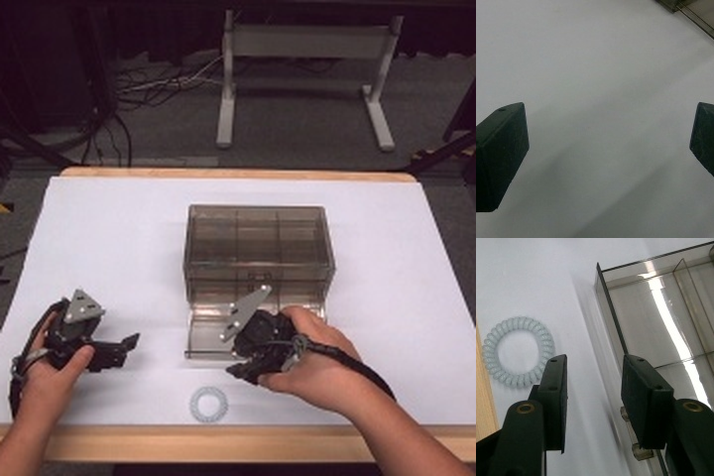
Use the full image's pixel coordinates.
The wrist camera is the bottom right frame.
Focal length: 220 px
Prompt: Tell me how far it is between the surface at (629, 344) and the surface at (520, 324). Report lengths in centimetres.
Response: 8.6 cm

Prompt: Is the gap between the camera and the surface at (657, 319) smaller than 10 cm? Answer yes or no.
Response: no

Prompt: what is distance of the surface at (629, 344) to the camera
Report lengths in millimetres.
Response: 170 mm

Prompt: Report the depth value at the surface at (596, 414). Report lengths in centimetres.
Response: 15.8 cm

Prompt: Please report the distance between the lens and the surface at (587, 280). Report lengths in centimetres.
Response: 17.7 cm

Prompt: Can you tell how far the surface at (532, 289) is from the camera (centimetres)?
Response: 17.0 cm

